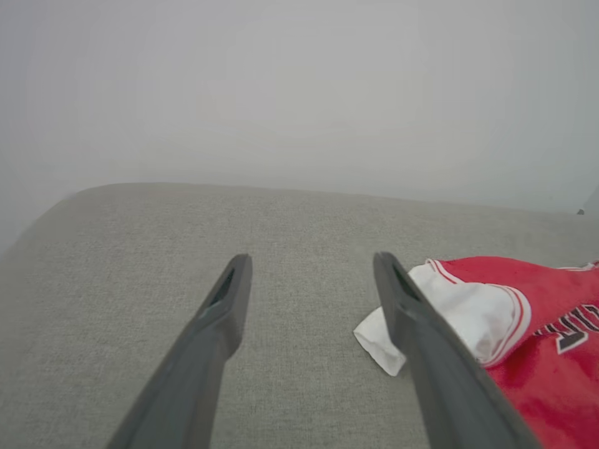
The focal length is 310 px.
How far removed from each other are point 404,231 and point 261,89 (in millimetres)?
305

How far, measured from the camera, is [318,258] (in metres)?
0.32

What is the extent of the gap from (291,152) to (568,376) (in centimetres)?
45.5

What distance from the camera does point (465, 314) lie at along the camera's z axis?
0.21m

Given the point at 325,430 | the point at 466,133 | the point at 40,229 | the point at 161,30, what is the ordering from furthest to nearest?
the point at 466,133 → the point at 161,30 → the point at 40,229 → the point at 325,430

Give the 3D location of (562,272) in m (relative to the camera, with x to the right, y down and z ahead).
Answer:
(0.231, 0.043, 0.255)

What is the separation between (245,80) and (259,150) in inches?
4.49

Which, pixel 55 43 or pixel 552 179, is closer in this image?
pixel 55 43

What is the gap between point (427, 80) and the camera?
1.566 ft

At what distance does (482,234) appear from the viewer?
37.3cm

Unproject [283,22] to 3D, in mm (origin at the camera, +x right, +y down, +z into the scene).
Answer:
(-23, -283, 420)

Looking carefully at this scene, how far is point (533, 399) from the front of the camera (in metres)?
0.19

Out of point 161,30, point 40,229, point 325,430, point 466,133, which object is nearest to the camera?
point 325,430

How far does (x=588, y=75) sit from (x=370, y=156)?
40.6cm

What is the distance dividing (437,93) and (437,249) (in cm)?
29.7

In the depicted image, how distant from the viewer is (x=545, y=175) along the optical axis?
602 mm

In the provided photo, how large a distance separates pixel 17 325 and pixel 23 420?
0.269 feet

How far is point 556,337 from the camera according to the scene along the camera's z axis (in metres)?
0.22

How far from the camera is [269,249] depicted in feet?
1.06

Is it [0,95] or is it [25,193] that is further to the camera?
[25,193]

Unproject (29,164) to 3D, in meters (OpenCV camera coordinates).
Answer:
(-0.473, -0.104, 0.538)

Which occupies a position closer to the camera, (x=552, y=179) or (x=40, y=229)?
(x=40, y=229)

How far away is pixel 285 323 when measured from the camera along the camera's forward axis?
0.25 meters
